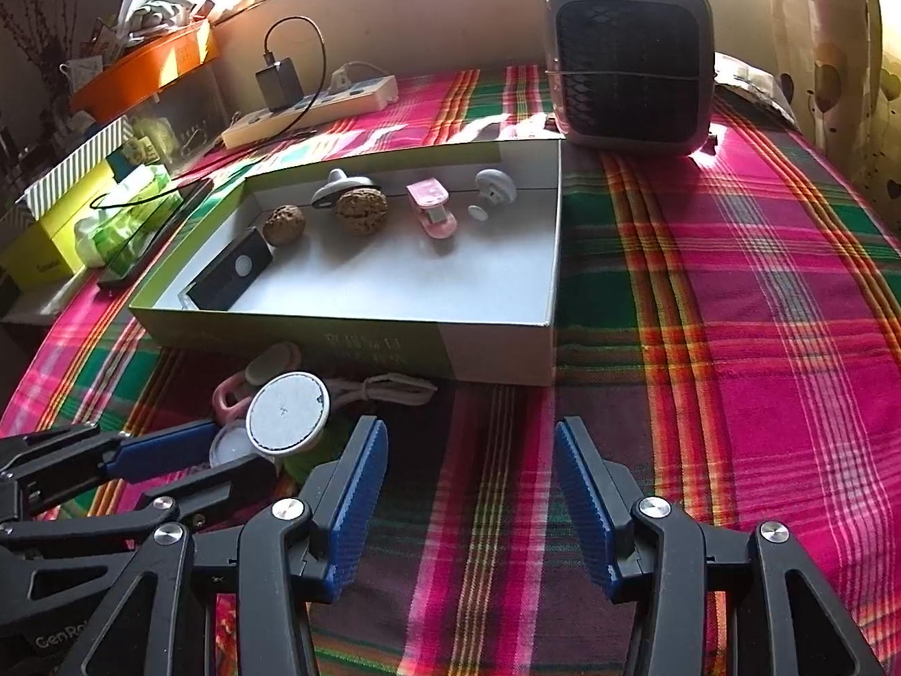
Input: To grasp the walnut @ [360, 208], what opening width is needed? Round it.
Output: Close to 0.03 metres.
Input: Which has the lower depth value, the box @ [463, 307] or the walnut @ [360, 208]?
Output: Should be the box.
